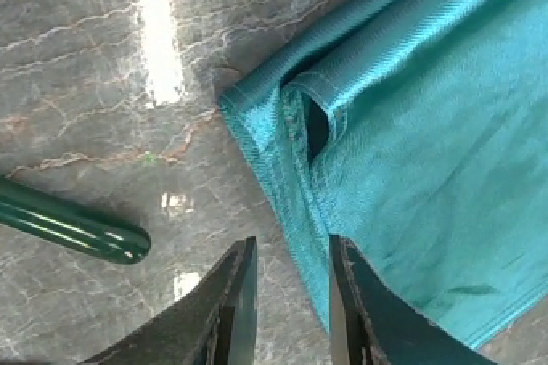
1. What's the remaining forward stroke to the soft teal-green cloth napkin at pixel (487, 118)? Use centimetres. Format: JSON
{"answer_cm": 11.6}
2. Please say if the soft teal-green cloth napkin is on the left or right of the tool. Format: JSON
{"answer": "right"}
